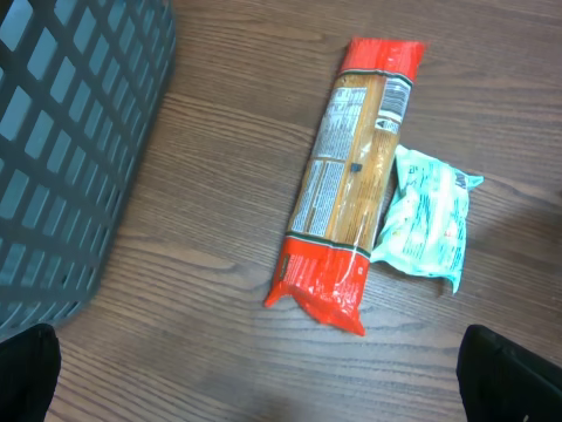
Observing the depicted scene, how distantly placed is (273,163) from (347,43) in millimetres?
170

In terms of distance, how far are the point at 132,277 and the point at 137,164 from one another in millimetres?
113

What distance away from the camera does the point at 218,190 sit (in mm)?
388

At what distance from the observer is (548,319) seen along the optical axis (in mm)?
357

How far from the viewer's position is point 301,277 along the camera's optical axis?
1.090 ft

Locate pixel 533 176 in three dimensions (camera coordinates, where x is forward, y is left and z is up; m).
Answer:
(0.397, -0.251, 0.035)

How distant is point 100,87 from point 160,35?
0.394 feet

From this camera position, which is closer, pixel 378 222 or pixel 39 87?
pixel 39 87

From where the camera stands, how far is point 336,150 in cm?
36.5

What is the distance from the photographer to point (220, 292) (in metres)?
0.359

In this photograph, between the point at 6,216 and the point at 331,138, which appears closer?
the point at 6,216

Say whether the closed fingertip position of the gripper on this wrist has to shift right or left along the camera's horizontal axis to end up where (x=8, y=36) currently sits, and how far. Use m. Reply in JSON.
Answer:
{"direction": "left", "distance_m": 0.114}

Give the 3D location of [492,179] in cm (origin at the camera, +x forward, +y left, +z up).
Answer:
(39.5, -21.0, 3.1)

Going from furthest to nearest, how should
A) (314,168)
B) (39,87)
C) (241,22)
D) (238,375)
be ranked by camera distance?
(241,22)
(314,168)
(238,375)
(39,87)

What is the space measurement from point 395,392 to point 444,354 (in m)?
0.055

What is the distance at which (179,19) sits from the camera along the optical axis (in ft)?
1.478

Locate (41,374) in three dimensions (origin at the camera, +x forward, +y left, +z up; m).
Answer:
(0.085, 0.056, -0.038)

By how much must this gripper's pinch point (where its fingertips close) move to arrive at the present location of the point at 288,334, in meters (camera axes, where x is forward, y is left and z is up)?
(0.255, -0.015, -0.079)

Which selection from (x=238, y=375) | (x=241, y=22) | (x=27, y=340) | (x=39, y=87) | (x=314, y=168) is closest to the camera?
(x=27, y=340)

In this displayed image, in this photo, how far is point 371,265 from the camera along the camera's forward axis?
1.208 ft

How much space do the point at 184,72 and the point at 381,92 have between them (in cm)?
21.9

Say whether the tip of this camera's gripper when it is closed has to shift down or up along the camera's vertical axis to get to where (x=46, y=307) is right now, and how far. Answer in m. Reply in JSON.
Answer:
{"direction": "down", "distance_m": 0.036}

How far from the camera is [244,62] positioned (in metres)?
0.433

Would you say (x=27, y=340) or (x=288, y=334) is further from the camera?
(x=288, y=334)

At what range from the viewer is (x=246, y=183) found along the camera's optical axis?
0.390 m

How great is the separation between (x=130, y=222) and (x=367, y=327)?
0.825 feet

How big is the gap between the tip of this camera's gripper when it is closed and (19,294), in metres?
0.198
